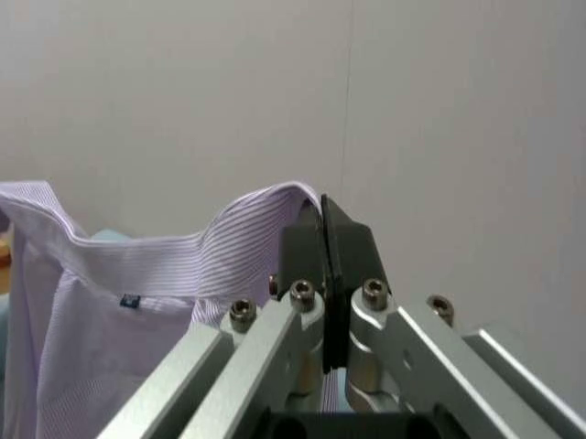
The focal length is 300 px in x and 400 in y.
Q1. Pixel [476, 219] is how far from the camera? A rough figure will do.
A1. The z-distance from the camera to pixel [476, 219] is 62 cm.

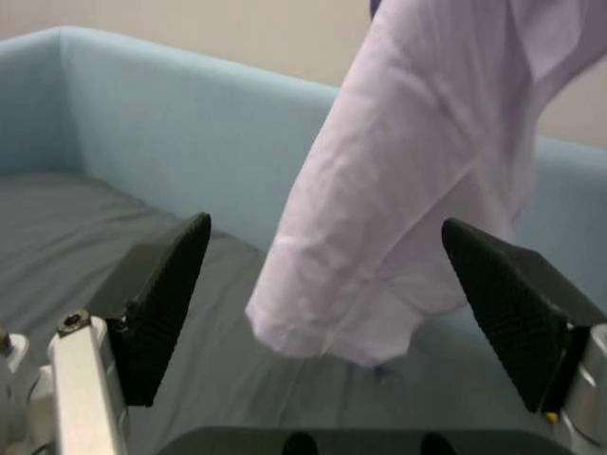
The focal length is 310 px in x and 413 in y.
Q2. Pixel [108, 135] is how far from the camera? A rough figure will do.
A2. The z-distance from the camera to pixel [108, 135] is 104 cm.

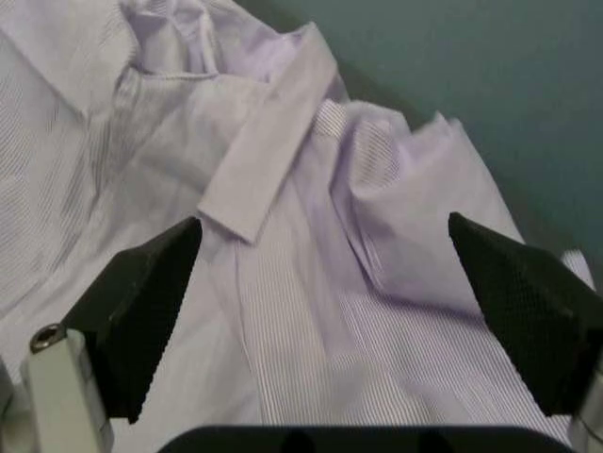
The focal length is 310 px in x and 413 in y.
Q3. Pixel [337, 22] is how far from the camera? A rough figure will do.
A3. The z-distance from the camera to pixel [337, 22] is 52 cm.

